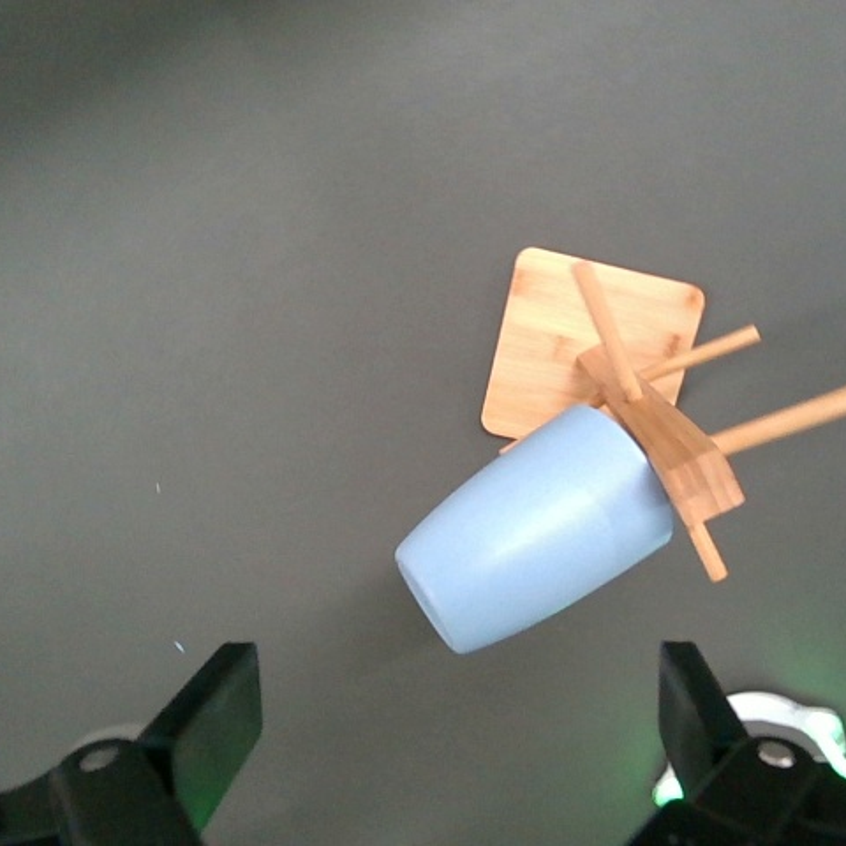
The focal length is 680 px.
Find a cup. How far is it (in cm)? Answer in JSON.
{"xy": [566, 510], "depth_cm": 27.9}
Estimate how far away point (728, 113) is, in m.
0.546
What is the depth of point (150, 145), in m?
0.555
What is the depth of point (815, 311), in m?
0.579
